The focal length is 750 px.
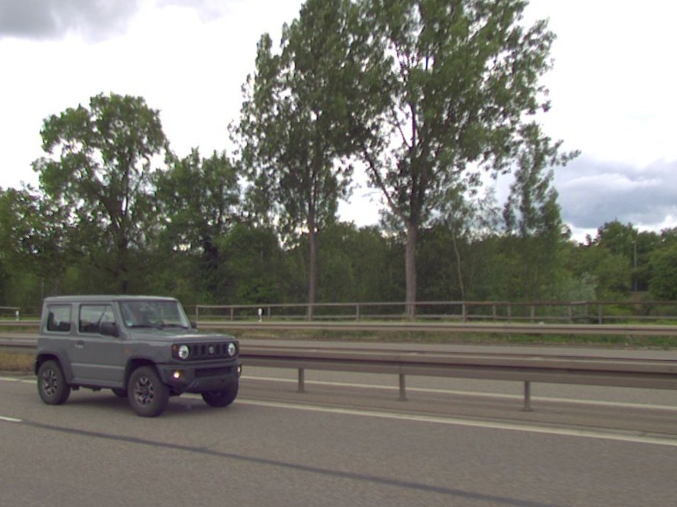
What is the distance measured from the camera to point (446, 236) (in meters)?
41.6

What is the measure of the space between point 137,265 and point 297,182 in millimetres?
15037

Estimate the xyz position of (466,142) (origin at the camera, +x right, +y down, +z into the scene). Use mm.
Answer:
(5348, -4548, 32800)

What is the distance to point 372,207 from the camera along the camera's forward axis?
44.1 metres

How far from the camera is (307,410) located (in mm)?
10324

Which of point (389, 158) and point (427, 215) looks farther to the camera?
point (427, 215)

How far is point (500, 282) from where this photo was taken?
1461 inches

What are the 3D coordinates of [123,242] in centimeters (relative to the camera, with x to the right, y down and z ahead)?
(-1475, -73, 5073)

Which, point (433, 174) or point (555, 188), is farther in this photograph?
point (555, 188)

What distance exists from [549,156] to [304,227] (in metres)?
17.8

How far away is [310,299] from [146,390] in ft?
95.7

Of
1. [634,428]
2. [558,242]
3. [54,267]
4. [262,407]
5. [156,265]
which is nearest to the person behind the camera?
[634,428]

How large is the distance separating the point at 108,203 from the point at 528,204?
27.0 metres

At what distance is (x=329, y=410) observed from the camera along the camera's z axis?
10.3 meters

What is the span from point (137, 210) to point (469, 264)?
22.1m

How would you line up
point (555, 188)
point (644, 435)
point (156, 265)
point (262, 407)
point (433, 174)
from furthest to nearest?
point (156, 265) > point (555, 188) > point (433, 174) > point (262, 407) > point (644, 435)

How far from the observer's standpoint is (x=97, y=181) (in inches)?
1801

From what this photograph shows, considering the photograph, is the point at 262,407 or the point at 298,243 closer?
the point at 262,407

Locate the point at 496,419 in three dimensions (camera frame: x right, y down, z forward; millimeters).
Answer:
(1954, 2022, 9499)

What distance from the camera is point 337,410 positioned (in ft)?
33.5

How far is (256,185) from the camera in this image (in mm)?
41529

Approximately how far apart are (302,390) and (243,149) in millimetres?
27032

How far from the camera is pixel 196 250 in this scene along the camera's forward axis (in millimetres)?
44929
